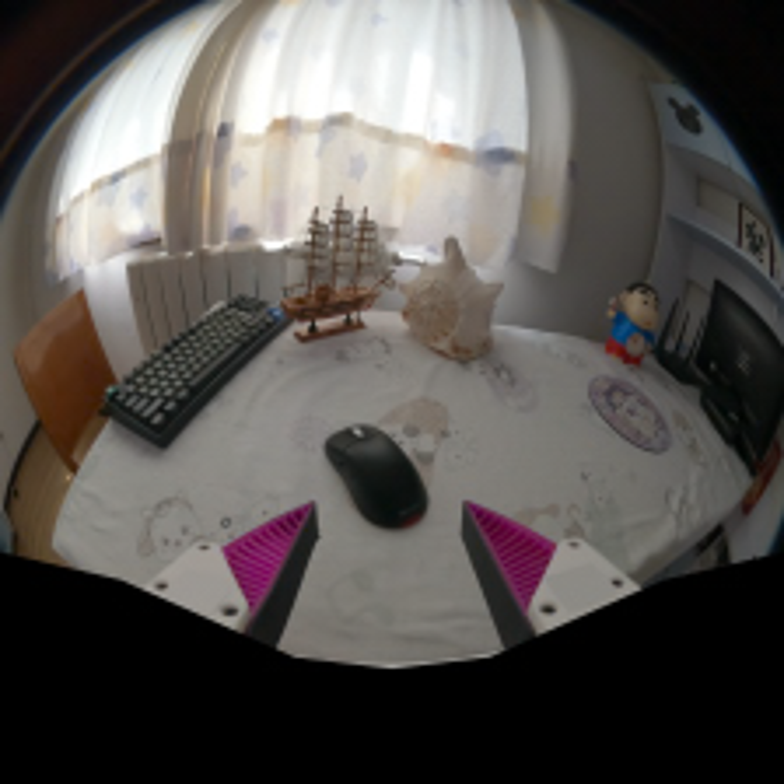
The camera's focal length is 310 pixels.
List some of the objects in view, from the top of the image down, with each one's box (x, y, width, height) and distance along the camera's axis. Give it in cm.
1. wooden model ship: [280, 196, 112, 147], 46.7 cm
2. large beige seashell: [399, 238, 105, 122], 49.3 cm
3. white radiator: [126, 245, 276, 109], 70.9 cm
4. cartoon boy figurine: [606, 284, 52, 80], 55.2 cm
5. black keyboard: [102, 294, 188, 154], 28.5 cm
6. purple round coaster: [588, 378, 84, 74], 44.8 cm
7. black computer mouse: [326, 424, 101, 104], 26.2 cm

